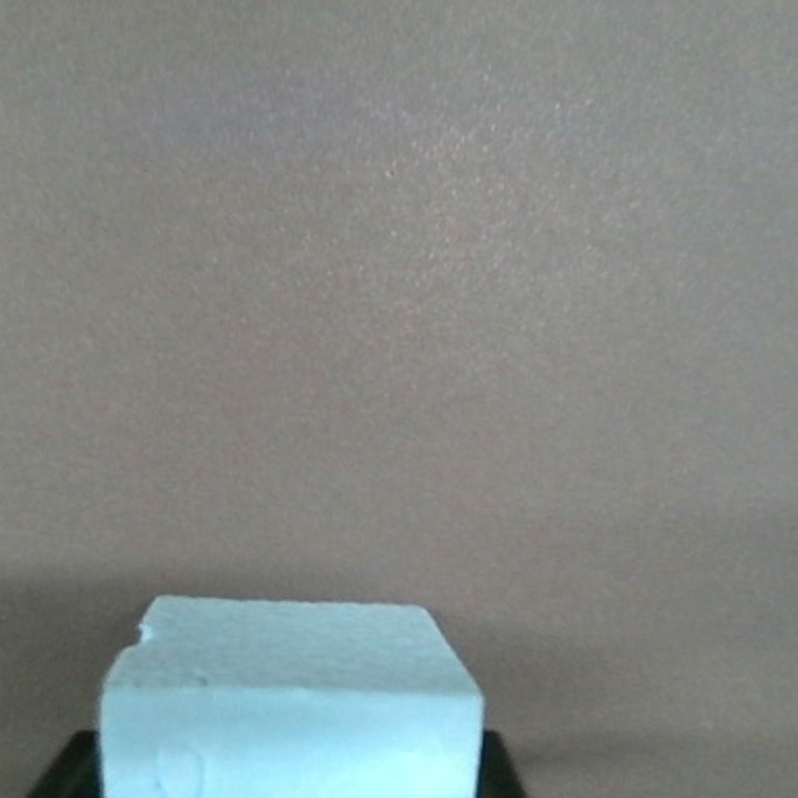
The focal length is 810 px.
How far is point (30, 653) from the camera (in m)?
0.174
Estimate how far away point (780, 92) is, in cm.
17.1
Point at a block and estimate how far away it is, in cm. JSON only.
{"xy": [291, 743], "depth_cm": 12.4}
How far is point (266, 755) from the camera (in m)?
0.124
